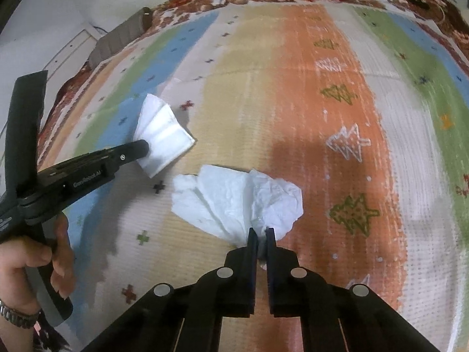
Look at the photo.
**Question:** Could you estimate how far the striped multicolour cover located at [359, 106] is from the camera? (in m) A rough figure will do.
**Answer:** 0.19 meters

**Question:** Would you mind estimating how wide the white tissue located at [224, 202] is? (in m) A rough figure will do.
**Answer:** 0.06 meters

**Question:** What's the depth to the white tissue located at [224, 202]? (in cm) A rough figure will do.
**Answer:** 15 centimeters

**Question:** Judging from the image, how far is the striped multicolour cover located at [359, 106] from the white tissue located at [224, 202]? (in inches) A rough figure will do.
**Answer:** 7 inches

